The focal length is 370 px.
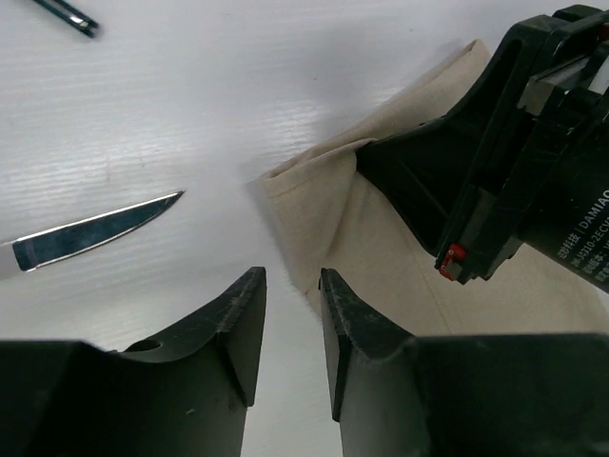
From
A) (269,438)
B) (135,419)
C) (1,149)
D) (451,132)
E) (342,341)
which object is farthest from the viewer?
(269,438)

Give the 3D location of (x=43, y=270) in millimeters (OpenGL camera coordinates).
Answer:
(-140, -20, -195)

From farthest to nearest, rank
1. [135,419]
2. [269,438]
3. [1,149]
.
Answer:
[269,438]
[1,149]
[135,419]

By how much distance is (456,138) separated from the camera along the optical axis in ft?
0.497

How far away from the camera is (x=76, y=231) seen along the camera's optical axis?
0.644 feet

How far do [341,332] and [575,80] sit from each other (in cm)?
9.1

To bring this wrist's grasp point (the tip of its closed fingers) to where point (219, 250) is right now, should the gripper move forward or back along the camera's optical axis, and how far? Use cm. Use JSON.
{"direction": "forward", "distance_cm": 6.7}

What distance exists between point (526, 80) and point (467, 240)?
6.1 cm

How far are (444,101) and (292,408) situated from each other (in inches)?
8.63

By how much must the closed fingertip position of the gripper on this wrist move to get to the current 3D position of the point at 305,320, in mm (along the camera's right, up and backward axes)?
(5, -38, -86)

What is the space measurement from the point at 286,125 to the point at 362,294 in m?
0.115

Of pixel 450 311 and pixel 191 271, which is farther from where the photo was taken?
pixel 450 311

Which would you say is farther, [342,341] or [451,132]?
[451,132]

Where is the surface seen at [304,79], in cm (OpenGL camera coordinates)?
(-0.2, 8.9, -21.4)

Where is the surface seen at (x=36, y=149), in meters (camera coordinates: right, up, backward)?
(-0.137, 0.043, -0.187)

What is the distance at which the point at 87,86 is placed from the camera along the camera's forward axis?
188 millimetres

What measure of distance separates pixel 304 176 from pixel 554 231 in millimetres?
122

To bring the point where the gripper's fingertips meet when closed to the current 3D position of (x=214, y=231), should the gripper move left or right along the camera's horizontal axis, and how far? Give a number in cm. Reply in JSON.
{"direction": "left", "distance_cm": 4.7}

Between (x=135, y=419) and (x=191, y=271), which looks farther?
(x=191, y=271)

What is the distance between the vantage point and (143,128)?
197mm

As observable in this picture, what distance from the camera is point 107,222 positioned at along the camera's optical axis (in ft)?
0.654

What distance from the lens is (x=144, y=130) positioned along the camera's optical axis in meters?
0.198

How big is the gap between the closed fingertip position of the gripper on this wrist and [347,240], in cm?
8.7

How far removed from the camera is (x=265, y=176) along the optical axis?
0.209 meters

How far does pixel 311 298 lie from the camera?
0.233 m

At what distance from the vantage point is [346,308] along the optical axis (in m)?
0.098

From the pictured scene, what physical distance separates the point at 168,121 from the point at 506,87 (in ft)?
0.530
